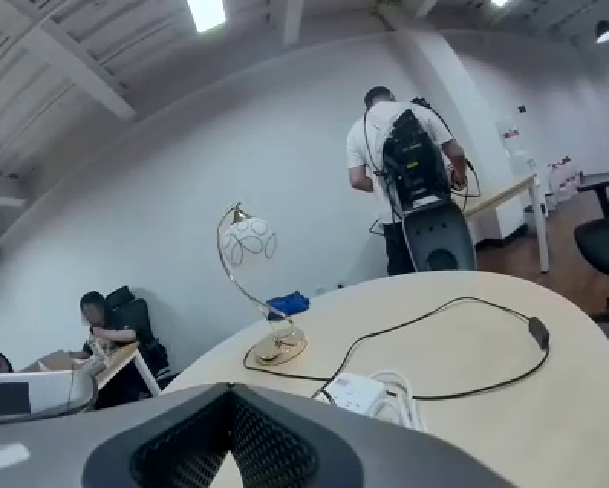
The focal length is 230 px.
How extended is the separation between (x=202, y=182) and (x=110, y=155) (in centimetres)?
97.3

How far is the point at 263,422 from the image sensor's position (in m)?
0.069

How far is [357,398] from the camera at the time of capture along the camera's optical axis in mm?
296

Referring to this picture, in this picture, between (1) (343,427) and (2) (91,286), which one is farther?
(2) (91,286)

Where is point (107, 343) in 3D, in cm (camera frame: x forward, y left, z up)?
(110.5, 132.4, -67.1)

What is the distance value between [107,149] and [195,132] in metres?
0.872

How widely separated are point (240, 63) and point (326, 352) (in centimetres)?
238.1

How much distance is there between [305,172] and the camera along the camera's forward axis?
1917 millimetres

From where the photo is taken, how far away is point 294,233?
1896mm

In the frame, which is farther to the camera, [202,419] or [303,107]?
[303,107]

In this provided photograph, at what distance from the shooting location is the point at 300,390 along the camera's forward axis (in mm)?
380

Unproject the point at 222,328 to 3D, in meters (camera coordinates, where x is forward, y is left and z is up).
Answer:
(1.749, 0.662, -0.703)

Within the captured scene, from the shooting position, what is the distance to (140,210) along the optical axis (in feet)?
5.417

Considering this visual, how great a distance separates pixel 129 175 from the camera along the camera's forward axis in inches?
64.44

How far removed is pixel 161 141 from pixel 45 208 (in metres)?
1.492

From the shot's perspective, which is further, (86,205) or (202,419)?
(86,205)

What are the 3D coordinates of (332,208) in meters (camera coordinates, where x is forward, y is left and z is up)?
(1.960, -0.234, 0.288)

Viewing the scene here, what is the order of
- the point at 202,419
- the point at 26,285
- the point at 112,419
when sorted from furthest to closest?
the point at 26,285 → the point at 202,419 → the point at 112,419

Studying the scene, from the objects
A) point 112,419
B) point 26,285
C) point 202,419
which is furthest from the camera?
point 26,285

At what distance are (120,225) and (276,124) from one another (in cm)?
161.8

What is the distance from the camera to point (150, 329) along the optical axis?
153.3 centimetres

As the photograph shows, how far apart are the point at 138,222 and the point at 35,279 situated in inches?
59.56

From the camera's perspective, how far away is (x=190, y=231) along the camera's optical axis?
5.685 feet
